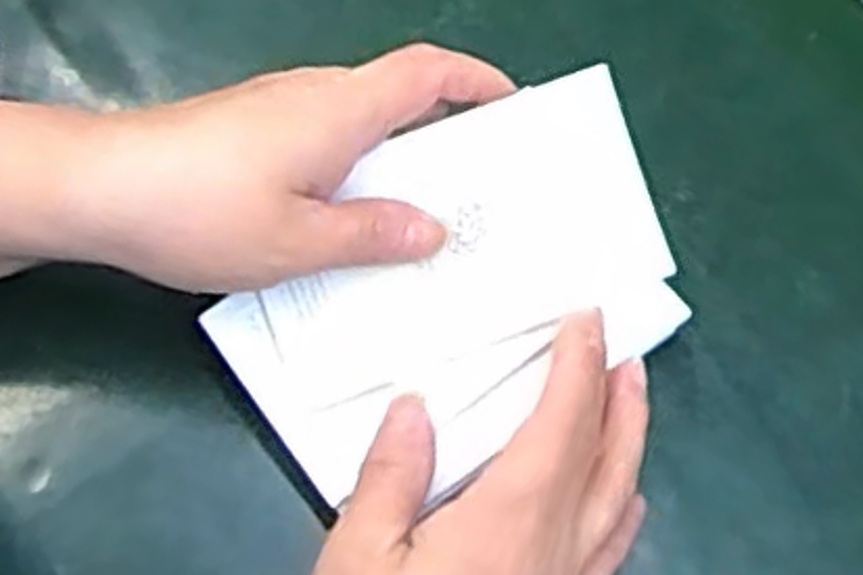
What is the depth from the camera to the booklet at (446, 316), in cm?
37.2
